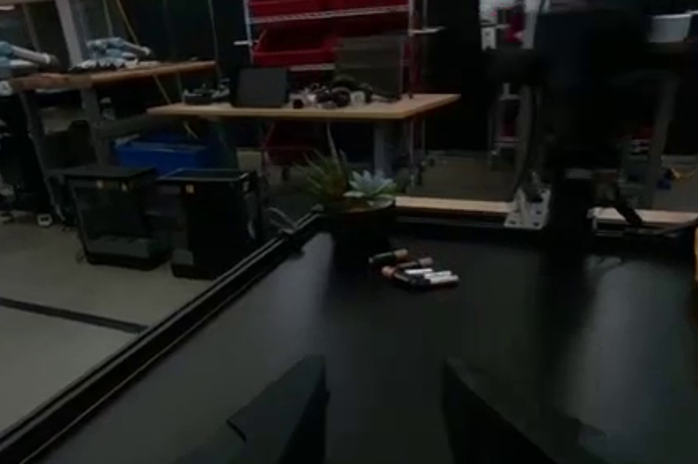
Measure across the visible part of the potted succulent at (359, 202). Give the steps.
Actual span ≈ 10.4 cm
Opposite edges: (325, 217), (397, 187)
Span in pixels = √((397 - 325)² + (217 - 187)²) = 78 px
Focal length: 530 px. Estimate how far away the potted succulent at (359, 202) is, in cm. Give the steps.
Distance = focal length × actual span / span in pixels = 530 × 10.4 / 78 = 70.7 cm
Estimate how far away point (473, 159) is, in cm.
391.0
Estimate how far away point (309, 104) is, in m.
2.735
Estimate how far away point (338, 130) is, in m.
3.099
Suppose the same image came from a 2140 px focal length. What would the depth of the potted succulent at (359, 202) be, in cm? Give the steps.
Distance = focal length × actual span / span in pixels = 2140 × 10.4 / 78 = 285.3 cm
